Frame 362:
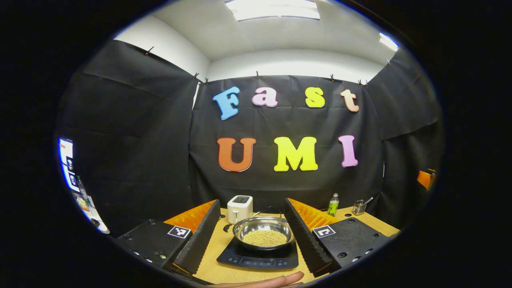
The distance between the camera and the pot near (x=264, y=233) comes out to 17.2 in.
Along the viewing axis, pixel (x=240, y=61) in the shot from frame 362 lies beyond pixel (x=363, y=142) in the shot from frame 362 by 46.2 in.
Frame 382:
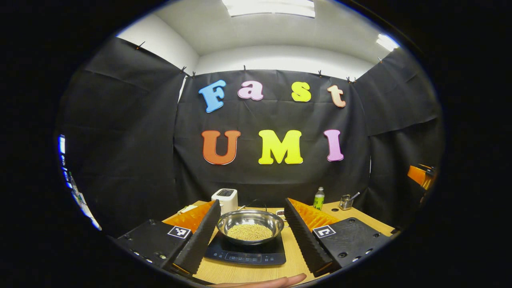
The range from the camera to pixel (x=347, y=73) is 47.3 in.
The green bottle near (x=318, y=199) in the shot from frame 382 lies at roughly 23.5 in from the camera.
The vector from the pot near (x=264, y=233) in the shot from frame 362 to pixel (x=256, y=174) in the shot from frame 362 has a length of 22.7 in.
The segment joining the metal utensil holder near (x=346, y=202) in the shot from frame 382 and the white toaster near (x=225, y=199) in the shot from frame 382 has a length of 30.2 in.
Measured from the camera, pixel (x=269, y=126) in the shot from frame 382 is 39.7 in away.
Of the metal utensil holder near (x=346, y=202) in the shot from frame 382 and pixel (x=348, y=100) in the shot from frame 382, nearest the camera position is the metal utensil holder near (x=346, y=202) in the shot from frame 382.
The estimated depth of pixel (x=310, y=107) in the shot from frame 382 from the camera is 39.5 in.
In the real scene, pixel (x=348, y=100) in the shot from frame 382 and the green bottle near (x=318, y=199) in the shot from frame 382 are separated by 40.4 in, point to point.
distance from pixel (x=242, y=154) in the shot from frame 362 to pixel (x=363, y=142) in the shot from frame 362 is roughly 41.6 in
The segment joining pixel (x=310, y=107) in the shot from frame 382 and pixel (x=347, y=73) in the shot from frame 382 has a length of 48.5 in.
